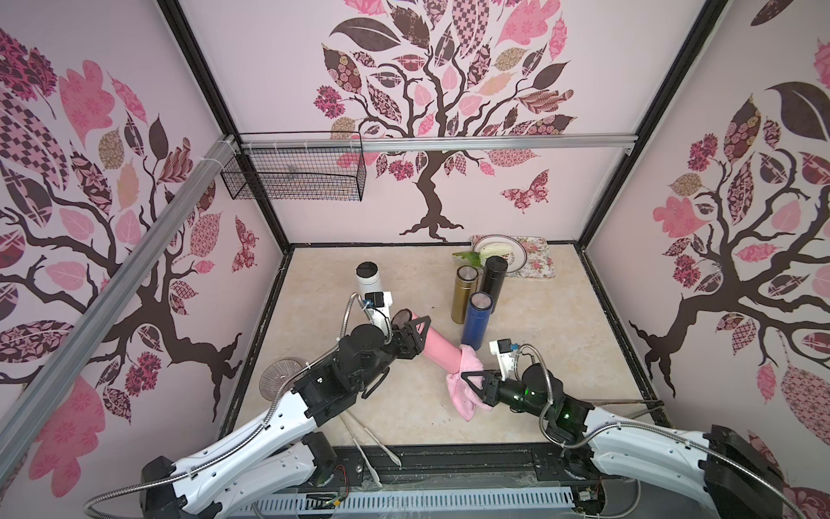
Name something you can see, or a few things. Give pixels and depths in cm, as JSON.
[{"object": "gold thermos", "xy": [467, 277], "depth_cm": 85.9}, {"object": "black wire basket", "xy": [248, 174], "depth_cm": 98.0}, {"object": "diagonal aluminium left bar", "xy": [111, 304], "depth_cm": 53.3}, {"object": "white round plate", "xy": [504, 246], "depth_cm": 116.8}, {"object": "horizontal aluminium back bar", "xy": [245, 141], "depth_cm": 93.1}, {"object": "metal tongs", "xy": [389, 453], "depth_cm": 75.1}]
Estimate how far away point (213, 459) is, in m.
0.423
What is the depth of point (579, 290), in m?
1.099
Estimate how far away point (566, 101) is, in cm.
87.2
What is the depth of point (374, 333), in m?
0.530
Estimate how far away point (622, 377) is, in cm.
90.4
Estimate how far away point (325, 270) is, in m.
1.160
